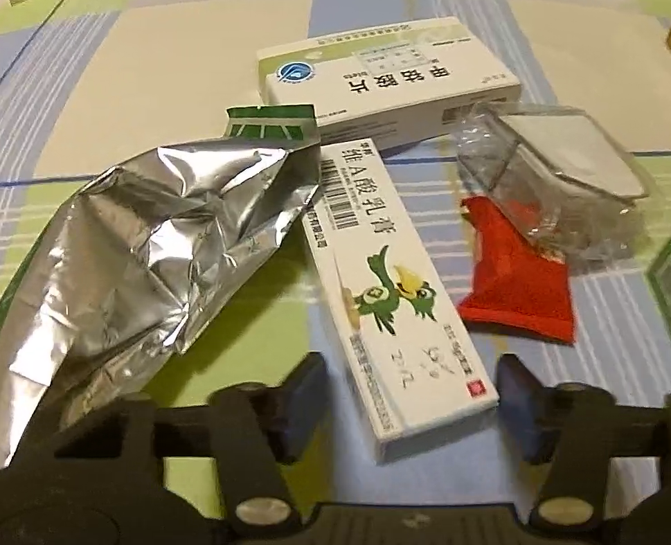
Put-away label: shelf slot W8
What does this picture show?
Two medicine-style boxes, a shiny silver packet, a small red packet and a clear plastic package lie on a patterned cloth in front of a dark gripper.
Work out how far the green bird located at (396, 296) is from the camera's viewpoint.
16.8 cm
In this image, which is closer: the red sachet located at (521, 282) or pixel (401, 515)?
pixel (401, 515)
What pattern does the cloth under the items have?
Checks and stripes
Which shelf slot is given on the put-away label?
W8
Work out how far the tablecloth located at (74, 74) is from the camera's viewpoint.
28.4 cm
